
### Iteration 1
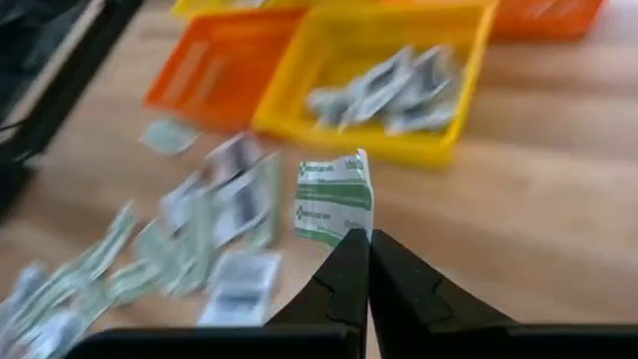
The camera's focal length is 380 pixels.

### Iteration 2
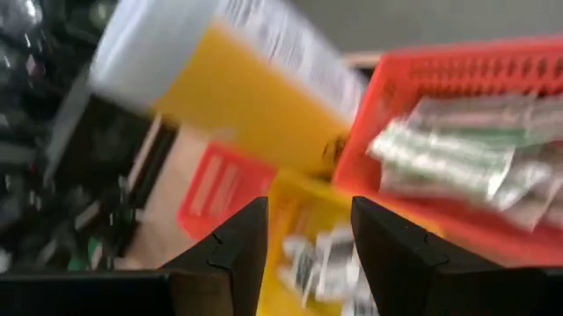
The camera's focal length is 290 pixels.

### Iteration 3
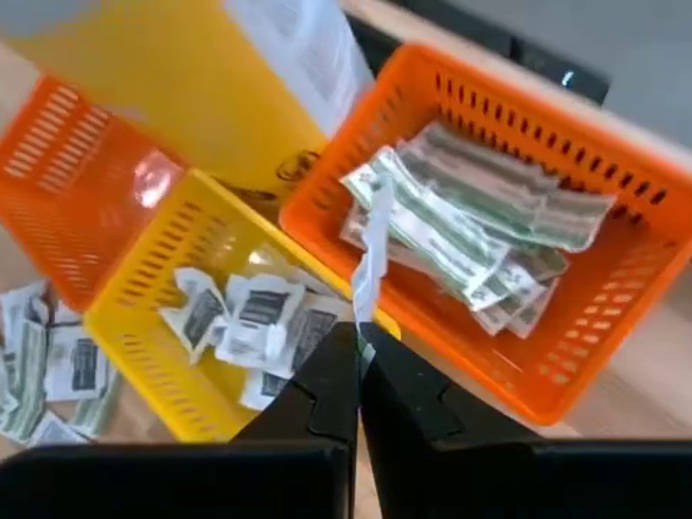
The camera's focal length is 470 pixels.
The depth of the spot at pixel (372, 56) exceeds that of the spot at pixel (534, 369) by 50 mm.
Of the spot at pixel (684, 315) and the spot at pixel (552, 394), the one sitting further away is the spot at pixel (684, 315).
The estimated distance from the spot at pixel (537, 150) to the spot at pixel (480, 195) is 33 mm.
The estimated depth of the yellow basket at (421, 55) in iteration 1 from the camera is 285 mm.
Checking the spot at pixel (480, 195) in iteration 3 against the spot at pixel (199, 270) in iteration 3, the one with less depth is the spot at pixel (480, 195) in iteration 3.
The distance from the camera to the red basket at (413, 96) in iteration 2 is 236 mm.
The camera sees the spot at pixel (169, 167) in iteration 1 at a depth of 406 mm.
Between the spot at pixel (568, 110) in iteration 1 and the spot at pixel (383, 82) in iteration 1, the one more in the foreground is the spot at pixel (568, 110) in iteration 1.
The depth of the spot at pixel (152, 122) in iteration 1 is 457 mm.
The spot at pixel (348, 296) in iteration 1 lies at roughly 66 mm from the camera.
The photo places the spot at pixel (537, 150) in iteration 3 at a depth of 231 mm.
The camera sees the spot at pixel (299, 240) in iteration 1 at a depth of 293 mm.
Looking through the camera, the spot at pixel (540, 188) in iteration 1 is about 229 mm away.
